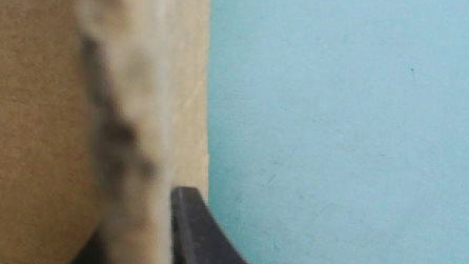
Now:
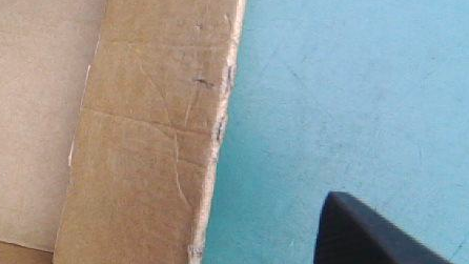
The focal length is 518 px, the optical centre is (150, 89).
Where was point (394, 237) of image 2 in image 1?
on the gripper
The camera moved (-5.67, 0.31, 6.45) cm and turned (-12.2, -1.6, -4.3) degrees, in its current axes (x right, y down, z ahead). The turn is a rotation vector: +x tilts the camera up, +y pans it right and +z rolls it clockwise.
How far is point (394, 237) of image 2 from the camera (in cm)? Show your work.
Same point in image 1: it moves with the camera, so can't triangulate
Depth ≈ 9.7 cm
